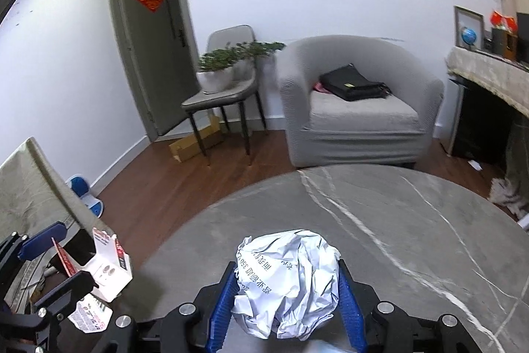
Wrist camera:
| the crumpled white paper ball at (290, 282) est. width | 4.8 cm. |
| the package at (110, 271)/the crumpled white paper ball at (290, 282) closer to camera | The crumpled white paper ball. |
